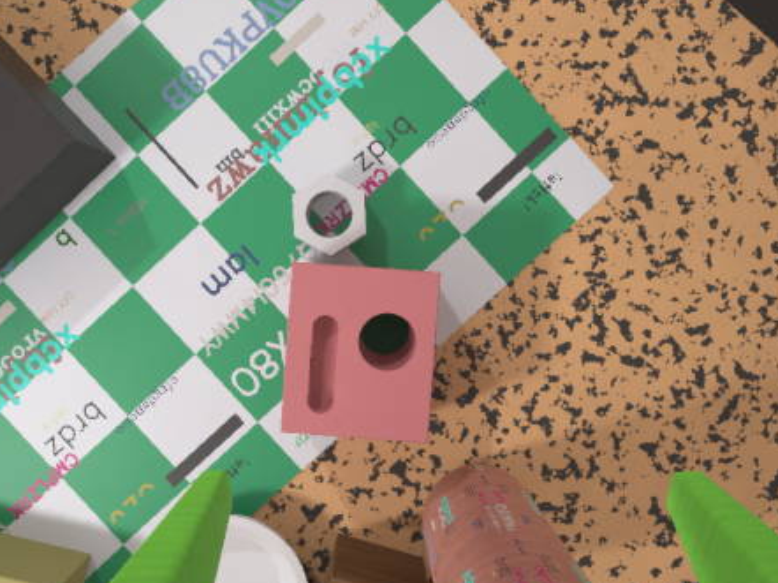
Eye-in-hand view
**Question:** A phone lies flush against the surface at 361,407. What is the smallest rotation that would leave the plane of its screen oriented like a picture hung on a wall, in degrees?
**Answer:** About 90 deg.

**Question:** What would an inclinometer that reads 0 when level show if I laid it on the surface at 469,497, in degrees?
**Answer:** About 90 deg.

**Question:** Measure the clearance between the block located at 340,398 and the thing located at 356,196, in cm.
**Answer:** About 0.4 cm.

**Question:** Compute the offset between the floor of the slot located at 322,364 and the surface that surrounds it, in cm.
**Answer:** About 0.7 cm.

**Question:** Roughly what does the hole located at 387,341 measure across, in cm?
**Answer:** About 2.3 cm.

